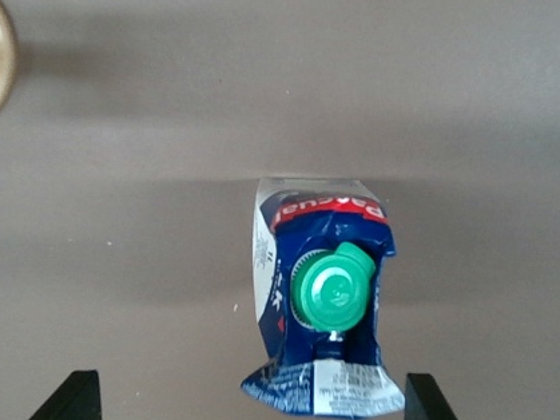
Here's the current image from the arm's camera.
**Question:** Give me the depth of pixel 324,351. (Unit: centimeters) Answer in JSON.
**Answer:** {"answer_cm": 20.3}

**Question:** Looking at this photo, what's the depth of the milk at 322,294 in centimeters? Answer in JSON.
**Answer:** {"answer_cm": 19.8}

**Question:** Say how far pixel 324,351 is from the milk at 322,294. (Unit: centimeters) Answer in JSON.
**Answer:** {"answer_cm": 2.3}

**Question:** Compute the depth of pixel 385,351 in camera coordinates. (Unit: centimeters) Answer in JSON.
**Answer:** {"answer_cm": 41.9}

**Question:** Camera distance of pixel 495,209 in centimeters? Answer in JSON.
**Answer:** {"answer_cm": 39.5}

